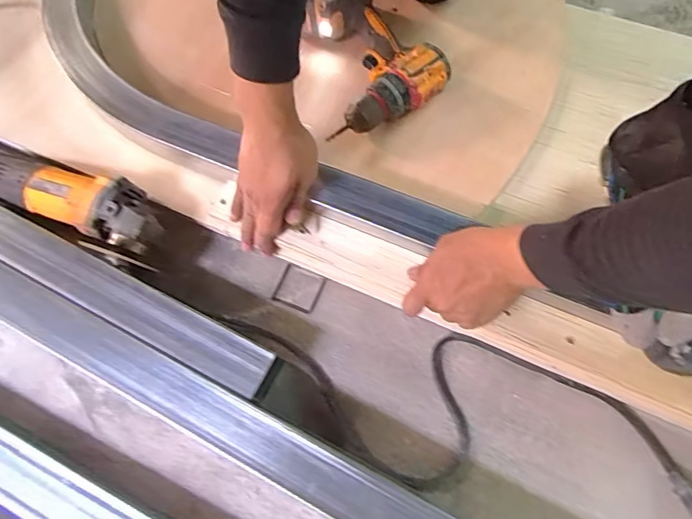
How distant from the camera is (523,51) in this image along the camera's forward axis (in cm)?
62.8

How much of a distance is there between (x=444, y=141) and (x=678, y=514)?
0.467m

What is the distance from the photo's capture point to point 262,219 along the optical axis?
0.507 metres

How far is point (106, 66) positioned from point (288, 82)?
0.344 meters

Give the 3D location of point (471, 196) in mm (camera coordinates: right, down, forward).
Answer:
(158, -79, 557)

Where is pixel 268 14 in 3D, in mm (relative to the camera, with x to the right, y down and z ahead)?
(-66, -214, 394)

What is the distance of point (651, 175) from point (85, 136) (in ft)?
2.250

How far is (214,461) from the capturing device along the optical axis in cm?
50.6

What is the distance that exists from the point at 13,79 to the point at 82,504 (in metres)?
0.583

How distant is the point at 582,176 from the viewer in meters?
0.548

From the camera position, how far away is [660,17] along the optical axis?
0.637m

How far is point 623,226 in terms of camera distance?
0.286 meters

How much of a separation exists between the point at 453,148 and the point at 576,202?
0.168 m

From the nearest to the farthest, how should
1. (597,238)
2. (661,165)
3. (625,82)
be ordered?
(597,238)
(661,165)
(625,82)

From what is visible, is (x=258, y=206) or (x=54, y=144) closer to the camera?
(x=258, y=206)

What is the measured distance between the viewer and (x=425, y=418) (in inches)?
19.62

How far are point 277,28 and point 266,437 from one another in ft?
1.247

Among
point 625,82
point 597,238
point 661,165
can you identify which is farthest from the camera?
point 625,82

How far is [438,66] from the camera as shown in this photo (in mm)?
561

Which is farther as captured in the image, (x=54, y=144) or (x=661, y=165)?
(x=54, y=144)

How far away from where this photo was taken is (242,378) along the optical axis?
48.2 cm

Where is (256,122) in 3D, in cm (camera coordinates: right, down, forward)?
(-8.4, -13.3, 44.4)

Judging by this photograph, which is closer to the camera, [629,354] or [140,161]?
[629,354]
